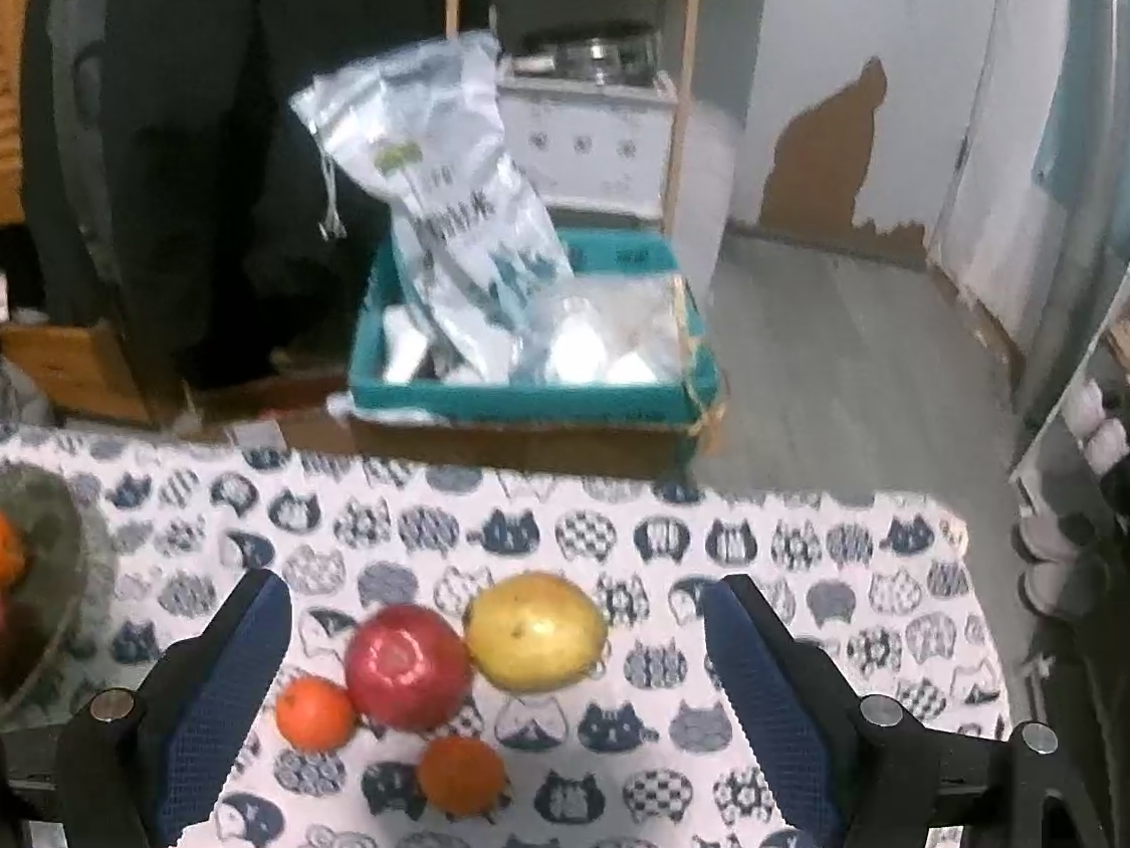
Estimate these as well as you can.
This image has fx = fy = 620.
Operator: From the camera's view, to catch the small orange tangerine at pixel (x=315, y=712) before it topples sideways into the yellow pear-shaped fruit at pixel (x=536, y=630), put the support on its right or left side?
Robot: Right.
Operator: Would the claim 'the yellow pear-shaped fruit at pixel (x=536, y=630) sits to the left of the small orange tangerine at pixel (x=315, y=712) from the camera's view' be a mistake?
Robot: Yes.
